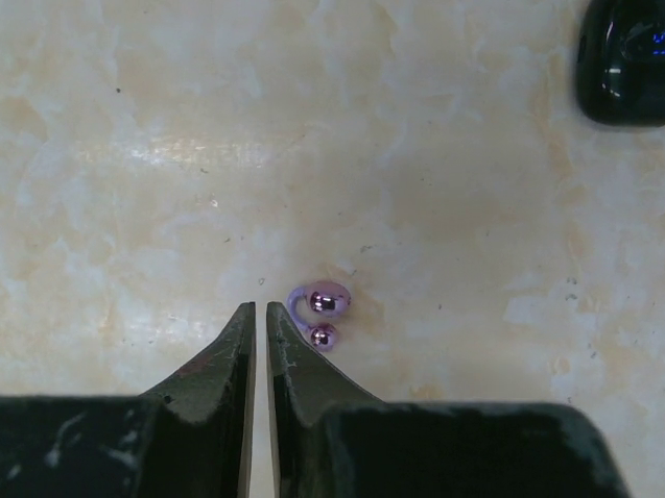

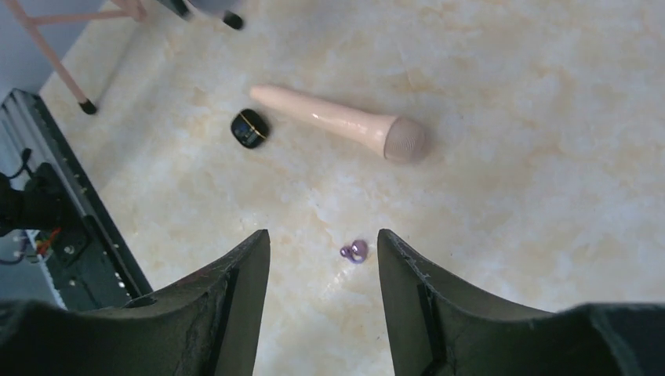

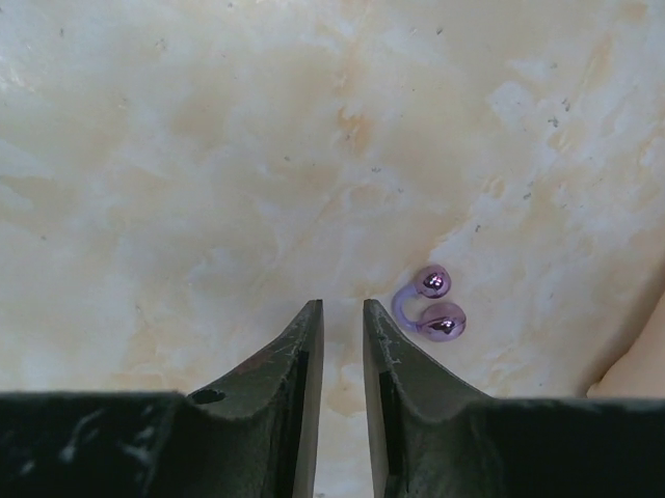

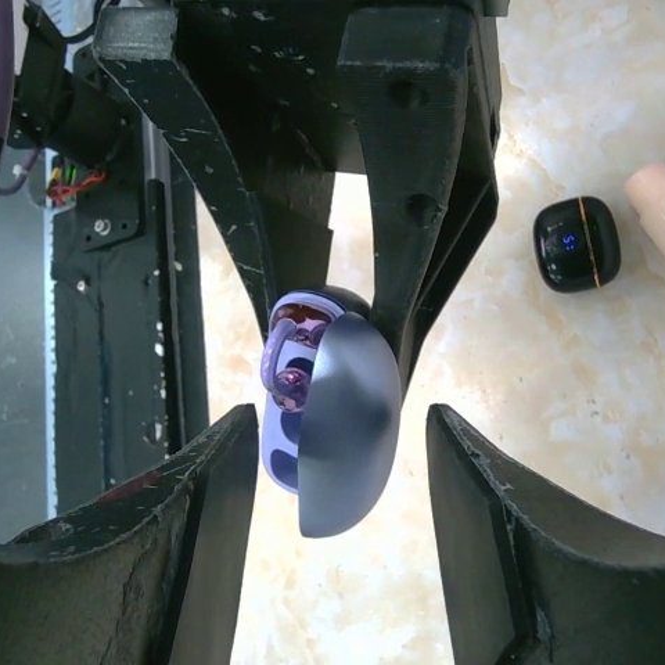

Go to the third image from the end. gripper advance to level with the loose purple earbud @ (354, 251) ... 0.120m.
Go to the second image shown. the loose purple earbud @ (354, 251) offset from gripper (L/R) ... Right 0.030m.
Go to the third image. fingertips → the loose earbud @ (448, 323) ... 0.056m.
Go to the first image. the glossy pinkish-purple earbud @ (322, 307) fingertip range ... 0.048m.
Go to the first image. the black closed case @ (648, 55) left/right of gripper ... Right.
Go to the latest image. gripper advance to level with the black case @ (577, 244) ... 0.171m.
